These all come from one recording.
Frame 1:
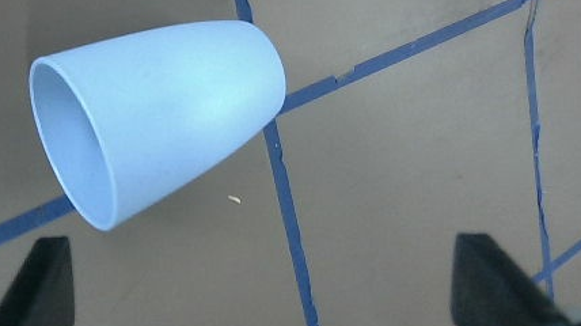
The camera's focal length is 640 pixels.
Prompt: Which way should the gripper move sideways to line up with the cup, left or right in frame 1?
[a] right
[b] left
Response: b

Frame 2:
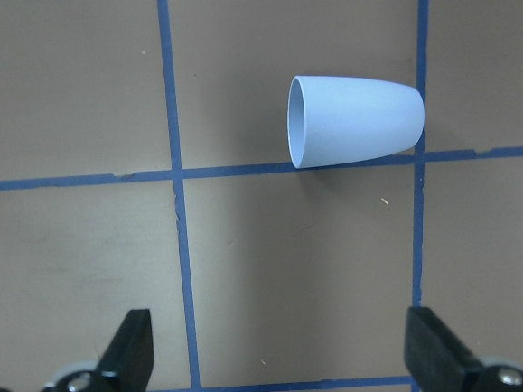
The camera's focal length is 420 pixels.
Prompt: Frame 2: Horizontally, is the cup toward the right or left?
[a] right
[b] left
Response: a

